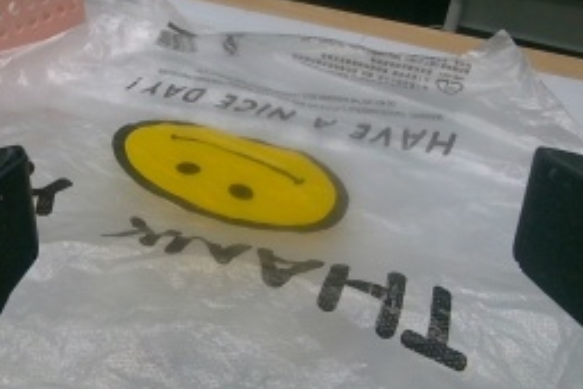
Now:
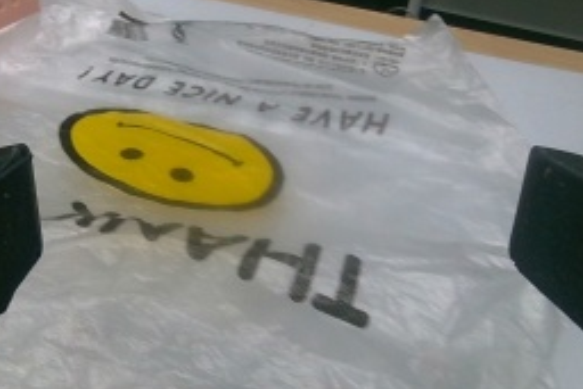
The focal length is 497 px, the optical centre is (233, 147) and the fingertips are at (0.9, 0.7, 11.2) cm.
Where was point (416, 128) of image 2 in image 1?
[486, 149]
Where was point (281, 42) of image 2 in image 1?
[338, 55]
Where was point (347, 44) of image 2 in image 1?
[409, 59]
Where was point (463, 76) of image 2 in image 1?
[535, 95]
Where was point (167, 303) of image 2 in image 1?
[239, 333]
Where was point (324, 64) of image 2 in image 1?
[384, 80]
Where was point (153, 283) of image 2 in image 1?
[225, 310]
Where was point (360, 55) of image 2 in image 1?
[422, 71]
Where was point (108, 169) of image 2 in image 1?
[165, 183]
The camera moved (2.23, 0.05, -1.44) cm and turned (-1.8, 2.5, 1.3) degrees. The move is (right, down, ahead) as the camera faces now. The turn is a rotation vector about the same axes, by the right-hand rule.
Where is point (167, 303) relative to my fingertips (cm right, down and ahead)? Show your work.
Same point in image 1: (239, 333)
Lens distortion: small
Without the rotation = (239, 333) rotated by (1.8, -2.5, -1.3) degrees = (221, 316)
Disparity in x = 221 − 167 = 54 px
Pixels from centre = 221 − 233 = -12 px
Depth = (focal length × move right − pixels from centre × move ahead) ÷ disparity = (497 × 2.23 − (-12) × (-1.44)) ÷ 54 = (1108.31 − 17.28) ÷ 54 = 1091.03 ÷ 54 = 20.2 cm
Right of the camera = (x − centre x) × depth ÷ focal length = (167 − 233) × 20.2 ÷ 497 = -2.7 cm
Down from the camera = (y − centre y) × depth ÷ focal length = (303 − 147) × 20.2 ÷ 497 = 6.3 cm
From the fingertips = (right, down, depth) − fingertips = (-2.7, 6.3, 20.2) − (0.9, 0.7, 11.2) = (-3.6, 5.6, 9.0) cm
Between the fingers? no
